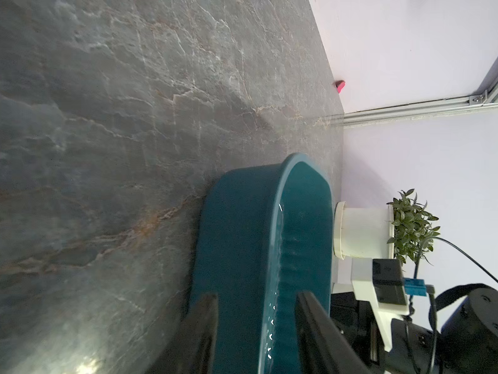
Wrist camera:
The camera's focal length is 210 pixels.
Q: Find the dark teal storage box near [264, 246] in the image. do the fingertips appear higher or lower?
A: lower
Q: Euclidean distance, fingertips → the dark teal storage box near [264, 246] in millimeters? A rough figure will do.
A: 25
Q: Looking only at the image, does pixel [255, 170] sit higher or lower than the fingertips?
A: higher
